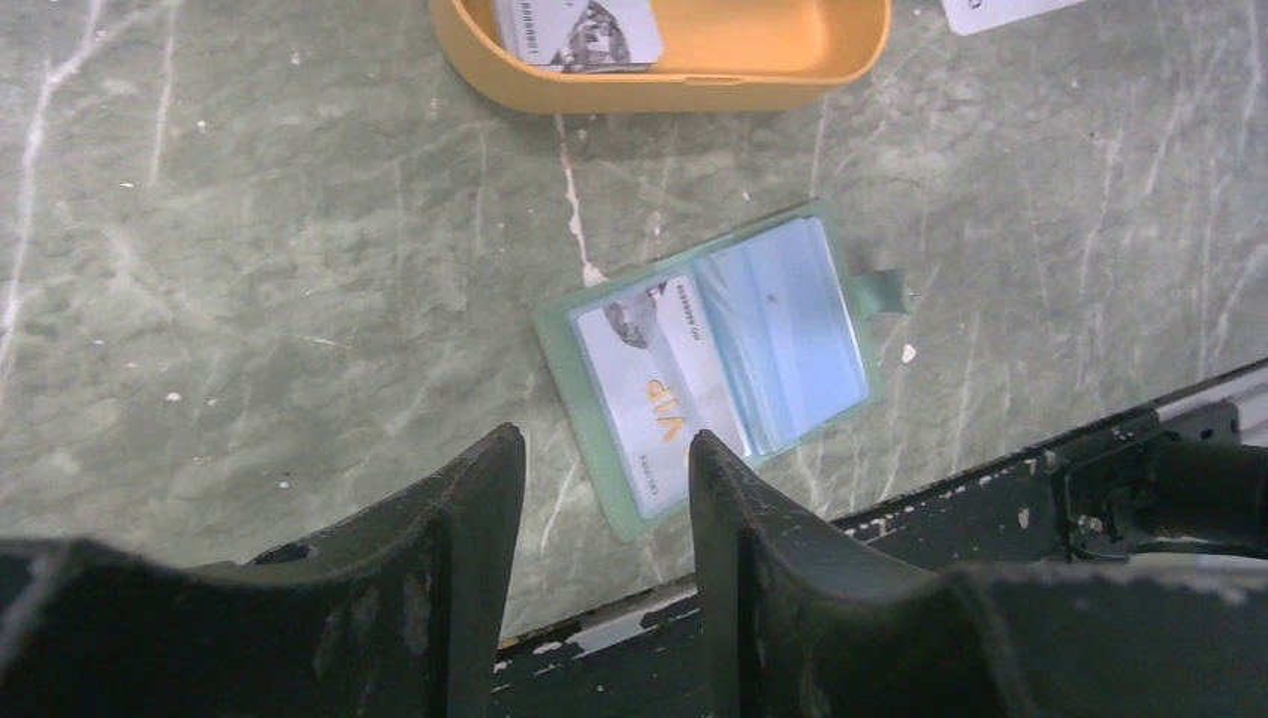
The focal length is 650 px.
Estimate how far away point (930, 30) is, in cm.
34.4
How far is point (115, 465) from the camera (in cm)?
20.2
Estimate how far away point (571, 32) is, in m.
0.229
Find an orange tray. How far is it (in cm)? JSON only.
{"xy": [758, 53], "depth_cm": 29.4}
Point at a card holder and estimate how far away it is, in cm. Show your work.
Pixel: (715, 343)
Endpoints: (695, 249), (775, 453)
Apparent size = √((775 - 695)² + (453 - 249)²) = 219 px
True size ≈ 9.9 cm
Depth = focal length × true size / apparent size = 650 × 9.9 / 219 = 29.4 cm
